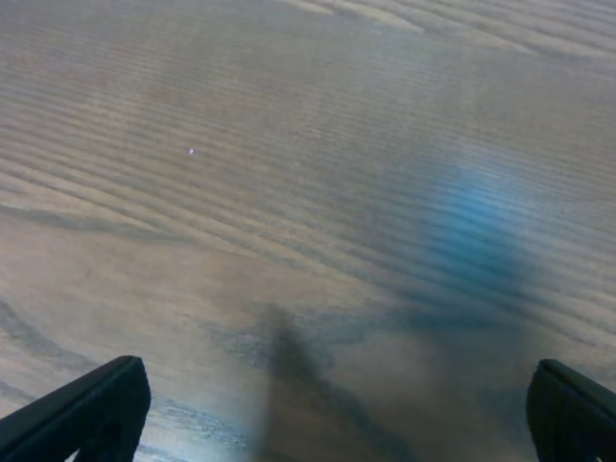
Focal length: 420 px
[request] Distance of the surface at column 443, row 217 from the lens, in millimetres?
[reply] Around 201 mm
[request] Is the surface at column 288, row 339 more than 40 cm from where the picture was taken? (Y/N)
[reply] N
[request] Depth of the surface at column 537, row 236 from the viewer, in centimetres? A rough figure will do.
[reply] Around 19 cm
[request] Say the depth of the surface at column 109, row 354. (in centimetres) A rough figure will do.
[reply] Around 18 cm
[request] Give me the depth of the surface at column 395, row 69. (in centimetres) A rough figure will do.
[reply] Around 25 cm
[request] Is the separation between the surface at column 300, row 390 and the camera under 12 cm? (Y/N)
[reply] N
